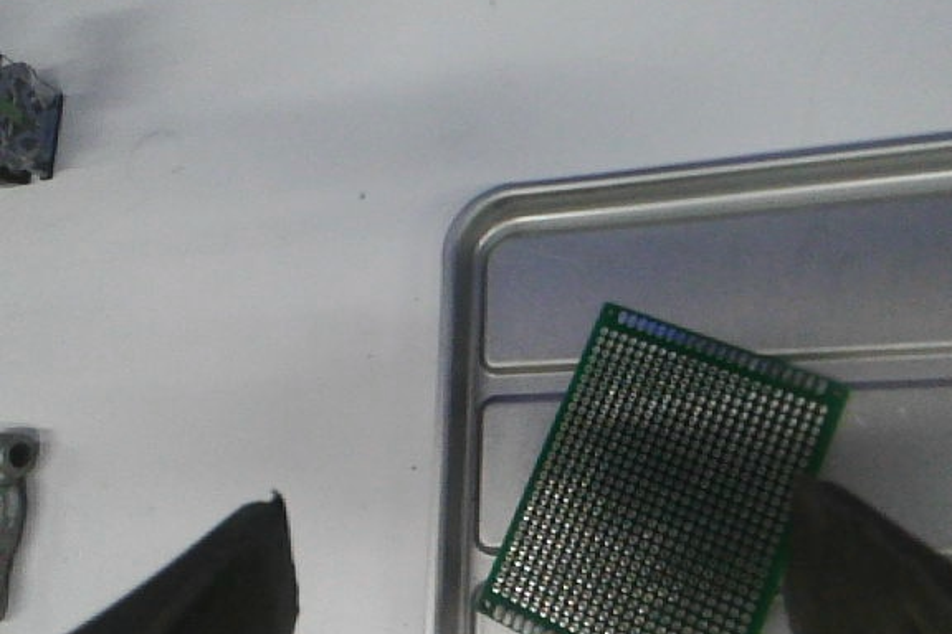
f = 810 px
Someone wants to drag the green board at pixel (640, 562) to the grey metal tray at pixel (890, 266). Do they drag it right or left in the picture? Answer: right
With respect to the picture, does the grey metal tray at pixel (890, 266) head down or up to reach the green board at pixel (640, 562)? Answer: down
